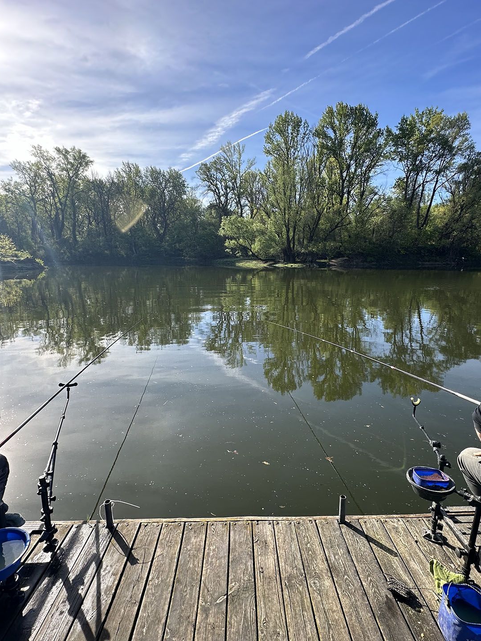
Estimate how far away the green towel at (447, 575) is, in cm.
276.2
